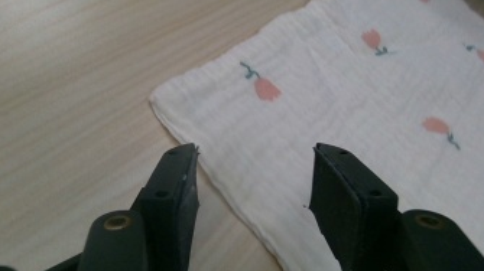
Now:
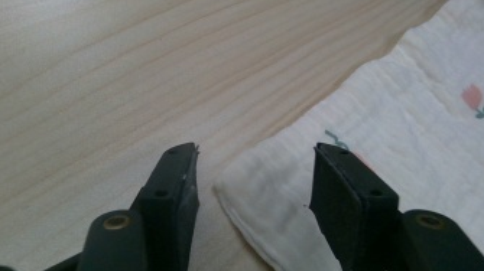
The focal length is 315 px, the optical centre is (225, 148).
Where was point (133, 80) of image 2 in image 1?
[89, 29]
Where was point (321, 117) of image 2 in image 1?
[239, 53]
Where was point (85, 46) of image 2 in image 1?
[51, 6]
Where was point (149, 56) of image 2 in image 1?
[101, 13]
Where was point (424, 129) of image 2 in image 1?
[326, 62]
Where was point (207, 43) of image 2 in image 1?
[148, 2]
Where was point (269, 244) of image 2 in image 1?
[191, 136]
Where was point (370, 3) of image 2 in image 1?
out of view
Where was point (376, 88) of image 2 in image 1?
[288, 33]
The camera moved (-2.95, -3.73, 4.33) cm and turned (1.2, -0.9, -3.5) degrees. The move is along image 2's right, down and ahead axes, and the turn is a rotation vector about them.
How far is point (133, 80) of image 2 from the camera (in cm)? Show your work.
Match in image 1: (89, 29)
Lens distortion: small
With the camera's turn undone = (89, 29) rotated by (-1.2, 0.9, 3.5) degrees = (103, 29)
Shift in y = 29 - 80 = -51 px
Pixels from centre = 29 - 148 = -119 px
Depth = (focal length * move down - pixels from centre * move ahead) / shift = (315 * (-3.73) - (-119) * 4.33) / (-51) = (-1174.95 - (-515.27)) / (-51) = -659.68 / (-51) = 12.9 cm
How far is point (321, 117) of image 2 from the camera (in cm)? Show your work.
Match in image 1: (239, 53)
Lens distortion: small
With the camera's turn undone = (239, 53) rotated by (-1.2, 0.9, 3.5) degrees = (249, 61)
Shift in x = 249 - 321 = -72 px
Pixels from centre = 249 - 225 = 24 px
Depth = (focal length * move right - pixels from centre * move ahead) / shift = (315 * (-2.95) - 24 * 4.33) / (-72) = (-929.25 - 103.92) / (-72) = -1033.17 / (-72) = 14.3 cm
